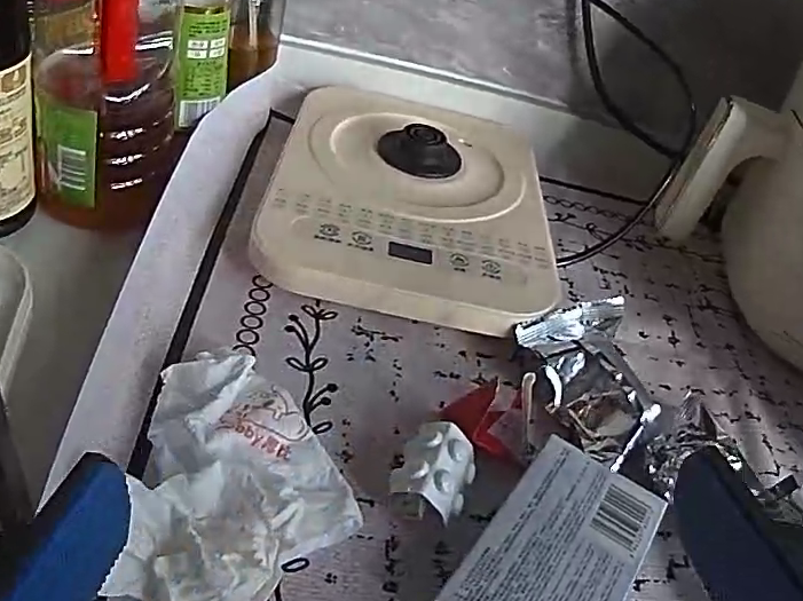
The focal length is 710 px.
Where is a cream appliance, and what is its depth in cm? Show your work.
Position in the image: (395, 208)
Endpoints: (271, 178), (551, 243)
Size in pixels = sqrt((551 - 271)^2 + (243 - 178)^2) = 287 px
Physical size ≈ 17.0 cm
Distance from the camera = focal length * physical size / size in pixels = 710 * 17.0 / 287 = 42.1 cm
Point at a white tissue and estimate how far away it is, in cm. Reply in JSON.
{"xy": [249, 492], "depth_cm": 24.8}
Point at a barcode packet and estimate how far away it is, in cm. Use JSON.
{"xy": [542, 591], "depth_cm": 24.0}
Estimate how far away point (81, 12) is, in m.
0.303
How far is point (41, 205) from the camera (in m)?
0.374
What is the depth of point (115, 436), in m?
0.264
